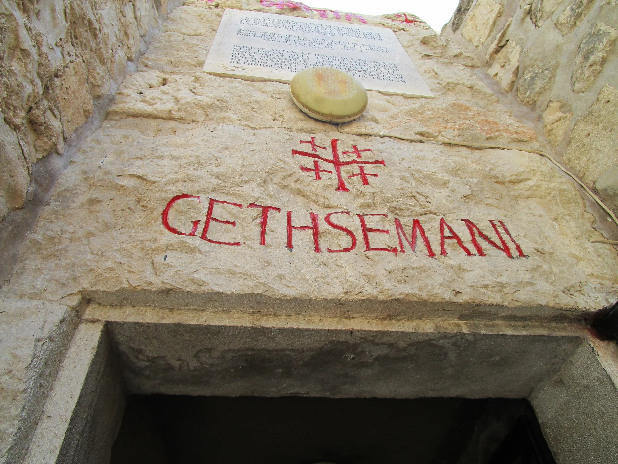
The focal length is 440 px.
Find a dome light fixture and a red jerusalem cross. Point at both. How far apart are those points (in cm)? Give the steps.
Dome light fixture: at (329, 94), depth ≈ 142.3 cm
Red jerusalem cross: at (336, 162), depth ≈ 128.5 cm
Difference in the image plane ≈ 24.2 cm
Depth difference = 142.3 - 128.5 = 13.8 cm
Total distance = √(difference in the image plane² + depth difference²) = √(24.2² + 13.8²) = 27.9 cm
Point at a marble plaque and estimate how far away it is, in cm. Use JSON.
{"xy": [309, 49], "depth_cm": 183.3}
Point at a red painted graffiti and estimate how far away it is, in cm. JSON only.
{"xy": [351, 235], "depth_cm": 107.6}
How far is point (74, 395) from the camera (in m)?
0.828
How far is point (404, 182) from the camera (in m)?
1.242
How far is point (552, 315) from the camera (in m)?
1.038
